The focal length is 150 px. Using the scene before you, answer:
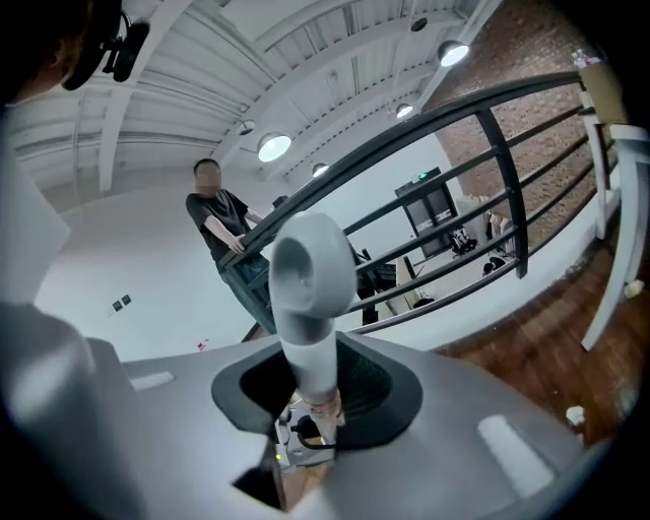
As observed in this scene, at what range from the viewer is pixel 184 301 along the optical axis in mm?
1443

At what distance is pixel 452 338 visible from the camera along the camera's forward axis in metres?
0.592

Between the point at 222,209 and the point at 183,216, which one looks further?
the point at 183,216

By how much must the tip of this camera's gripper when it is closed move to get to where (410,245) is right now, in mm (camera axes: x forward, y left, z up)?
(448, -362, 94)

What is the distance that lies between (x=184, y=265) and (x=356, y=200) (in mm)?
5346

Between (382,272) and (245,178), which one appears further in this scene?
(382,272)

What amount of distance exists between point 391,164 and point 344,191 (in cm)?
195.2

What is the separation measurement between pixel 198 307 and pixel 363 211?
549.0 cm

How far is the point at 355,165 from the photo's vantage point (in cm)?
48.8

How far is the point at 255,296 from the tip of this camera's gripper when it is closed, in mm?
899

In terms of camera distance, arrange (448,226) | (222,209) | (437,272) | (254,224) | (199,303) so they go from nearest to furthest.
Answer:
(448,226), (437,272), (222,209), (199,303), (254,224)

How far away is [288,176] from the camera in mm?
5474

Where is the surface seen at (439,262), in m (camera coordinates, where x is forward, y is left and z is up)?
(5.163, -4.657, -0.270)

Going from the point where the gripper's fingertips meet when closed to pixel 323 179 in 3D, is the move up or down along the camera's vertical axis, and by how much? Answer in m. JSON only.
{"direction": "up", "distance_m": 0.333}

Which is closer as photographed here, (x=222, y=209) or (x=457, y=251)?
(x=222, y=209)

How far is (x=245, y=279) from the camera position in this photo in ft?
2.868

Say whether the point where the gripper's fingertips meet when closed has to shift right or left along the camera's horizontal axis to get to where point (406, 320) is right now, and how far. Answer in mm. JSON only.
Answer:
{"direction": "right", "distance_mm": 443}

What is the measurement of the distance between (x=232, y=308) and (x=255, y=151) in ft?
11.230

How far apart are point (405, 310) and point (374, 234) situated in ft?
9.747

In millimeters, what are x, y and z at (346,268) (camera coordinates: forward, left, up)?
(63, -11, -5)

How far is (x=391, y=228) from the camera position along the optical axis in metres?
5.493

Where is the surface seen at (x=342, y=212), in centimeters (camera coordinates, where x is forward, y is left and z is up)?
(565.3, -82.6, 162.7)

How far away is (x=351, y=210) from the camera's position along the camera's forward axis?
218.58 inches

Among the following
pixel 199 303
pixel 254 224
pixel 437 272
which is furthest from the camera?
pixel 254 224

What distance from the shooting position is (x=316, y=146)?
470.7cm

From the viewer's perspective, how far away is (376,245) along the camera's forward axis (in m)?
5.828

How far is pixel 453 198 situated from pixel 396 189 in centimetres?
243.9
